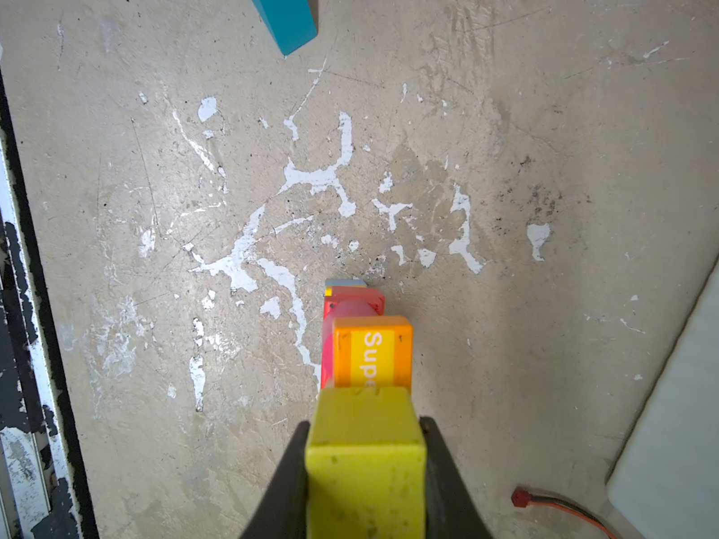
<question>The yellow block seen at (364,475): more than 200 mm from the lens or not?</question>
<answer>no</answer>
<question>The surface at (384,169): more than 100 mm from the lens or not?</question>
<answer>yes</answer>
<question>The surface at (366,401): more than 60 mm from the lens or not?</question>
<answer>yes</answer>
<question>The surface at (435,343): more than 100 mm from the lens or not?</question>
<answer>yes</answer>
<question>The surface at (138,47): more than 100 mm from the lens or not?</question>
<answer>yes</answer>
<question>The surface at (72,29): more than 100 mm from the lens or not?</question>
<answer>yes</answer>
